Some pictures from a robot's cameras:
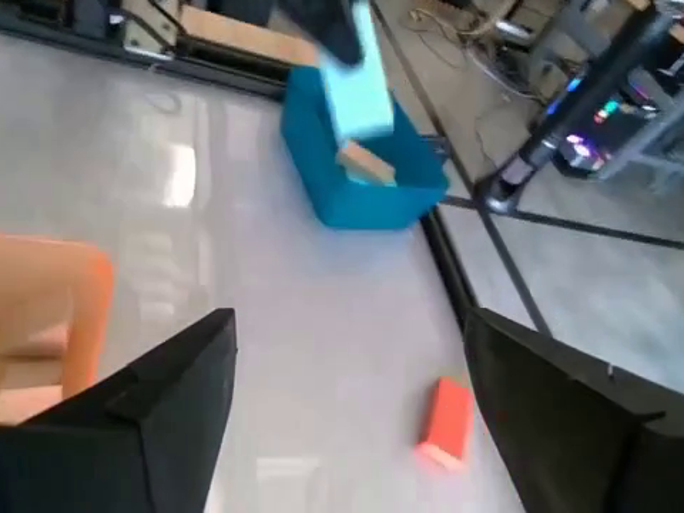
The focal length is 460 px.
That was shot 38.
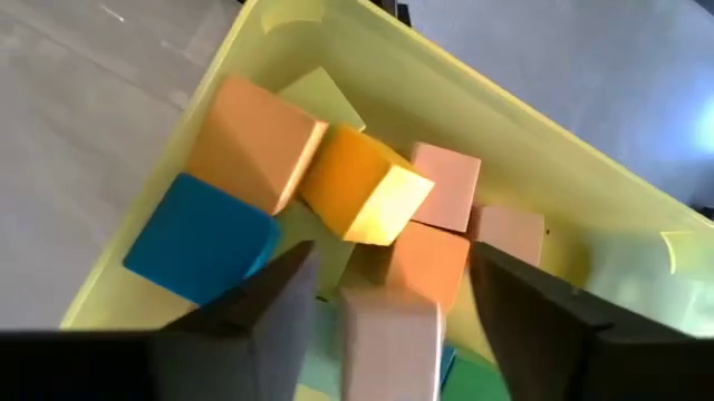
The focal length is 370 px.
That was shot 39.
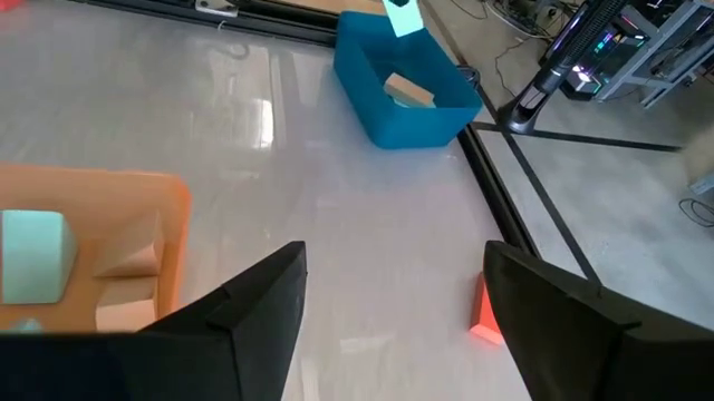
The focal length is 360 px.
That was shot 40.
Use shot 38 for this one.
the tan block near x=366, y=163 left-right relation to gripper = right
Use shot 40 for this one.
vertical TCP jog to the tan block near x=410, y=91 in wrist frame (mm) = 25 up
